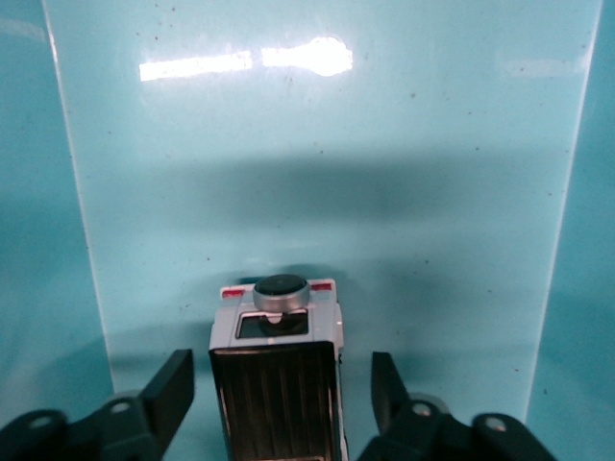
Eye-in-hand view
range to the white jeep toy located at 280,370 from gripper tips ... 3.8 cm
